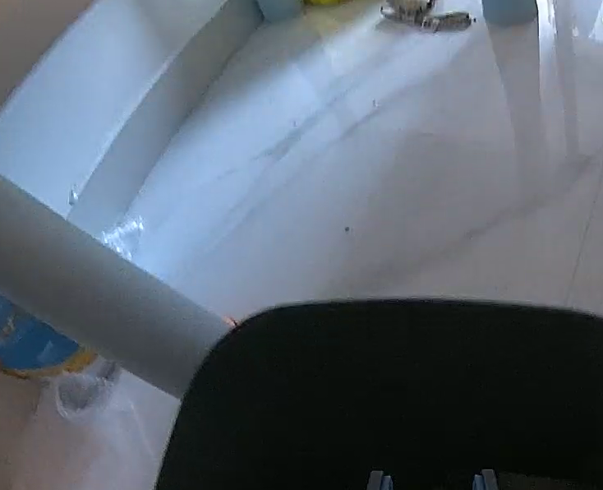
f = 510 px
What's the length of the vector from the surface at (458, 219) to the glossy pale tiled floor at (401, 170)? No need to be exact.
Approximately 0.11m
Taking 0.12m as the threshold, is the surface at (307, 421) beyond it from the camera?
Yes
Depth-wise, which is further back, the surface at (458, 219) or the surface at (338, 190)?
The surface at (338, 190)
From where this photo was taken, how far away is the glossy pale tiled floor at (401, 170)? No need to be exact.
Approximately 0.61m
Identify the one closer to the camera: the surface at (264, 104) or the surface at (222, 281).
The surface at (222, 281)
